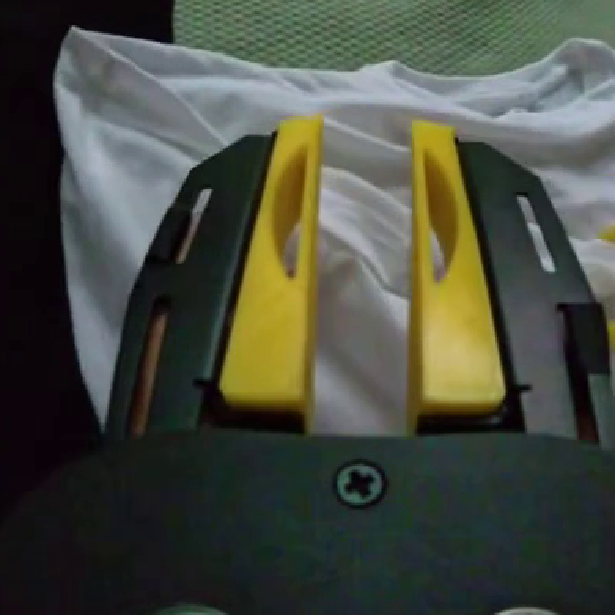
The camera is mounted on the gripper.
am i right that point x=13, y=287 is further from camera than point x=497, y=25
Format: JSON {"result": false}
Verify: point x=604, y=36 has smaller depth from the camera than point x=581, y=485. Format: JSON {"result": false}
depth from camera for point x=88, y=161
(in centimeters) Round it. Format: JSON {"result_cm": 20}
